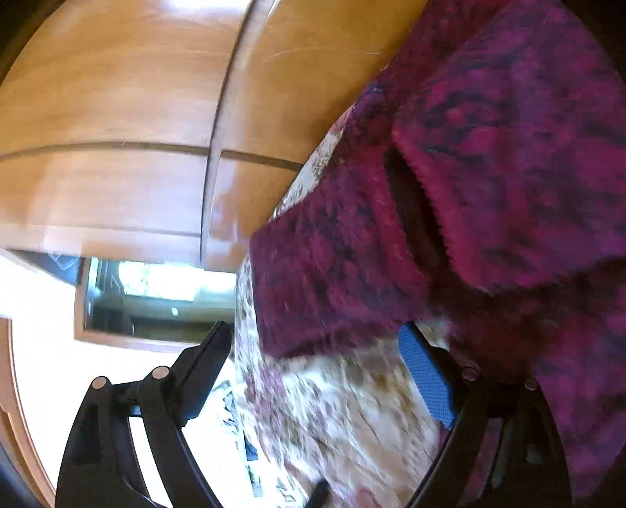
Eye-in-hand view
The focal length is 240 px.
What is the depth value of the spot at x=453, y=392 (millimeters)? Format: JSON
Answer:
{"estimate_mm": 67}
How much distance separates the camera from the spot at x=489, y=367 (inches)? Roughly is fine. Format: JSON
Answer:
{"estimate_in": 3}
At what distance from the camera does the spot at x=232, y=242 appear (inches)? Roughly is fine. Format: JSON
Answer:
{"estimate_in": 22}
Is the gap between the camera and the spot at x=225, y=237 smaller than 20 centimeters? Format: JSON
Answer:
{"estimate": false}
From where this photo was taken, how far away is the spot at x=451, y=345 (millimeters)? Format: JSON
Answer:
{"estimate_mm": 112}
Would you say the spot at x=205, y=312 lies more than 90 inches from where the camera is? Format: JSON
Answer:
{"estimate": true}
